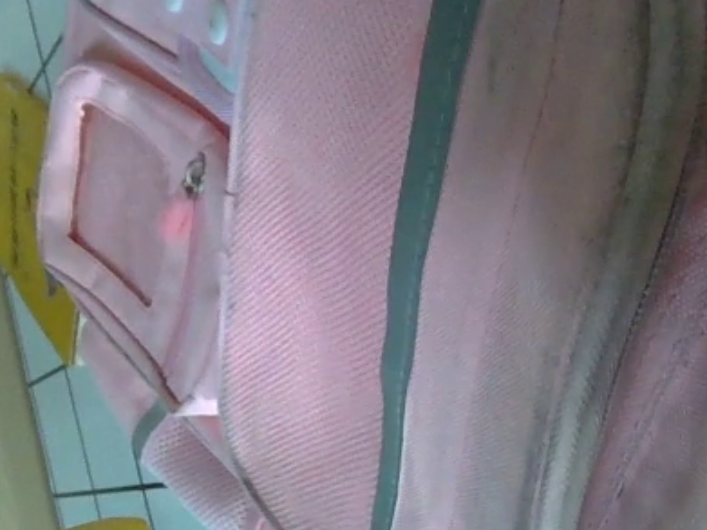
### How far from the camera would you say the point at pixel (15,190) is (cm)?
Along the camera's viewing axis, the point at pixel (15,190) is 56.3 cm out.

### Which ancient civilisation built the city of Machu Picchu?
Machu Picchu was built by the Inca civilisation.

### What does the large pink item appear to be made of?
Woven fabric

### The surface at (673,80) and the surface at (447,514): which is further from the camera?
Measured from the camera, the farther of the surface at (673,80) and the surface at (447,514) is the surface at (447,514).

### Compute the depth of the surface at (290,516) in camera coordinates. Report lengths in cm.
Seen from the camera, the surface at (290,516) lies at a depth of 23.7 cm.

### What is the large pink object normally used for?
Carrying personal belongings

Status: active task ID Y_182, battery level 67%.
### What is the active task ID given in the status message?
The active task ID is Y_182.

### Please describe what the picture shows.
The picture shows a close view of a pink backpack with a grey-green stripe, with yellow objects and pale tiles partly visible at the left.

